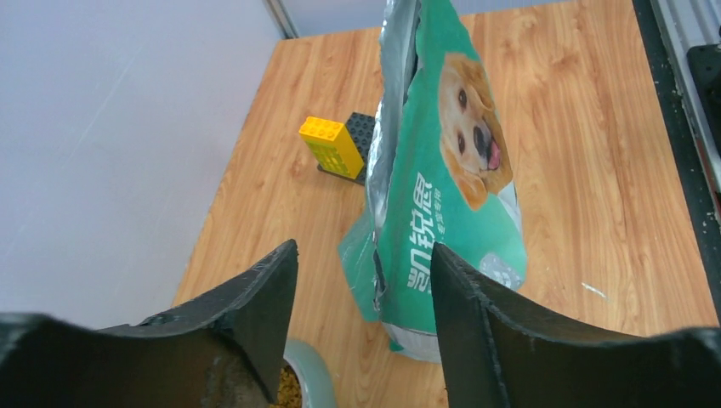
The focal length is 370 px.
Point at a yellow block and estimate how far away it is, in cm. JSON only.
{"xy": [324, 133], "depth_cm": 51.6}
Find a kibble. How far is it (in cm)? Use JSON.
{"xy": [289, 390], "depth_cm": 44.0}
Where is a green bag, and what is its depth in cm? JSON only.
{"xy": [444, 200], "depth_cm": 21.8}
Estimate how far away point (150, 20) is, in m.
0.532
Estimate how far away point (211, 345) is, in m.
0.066
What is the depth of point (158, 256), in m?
0.552
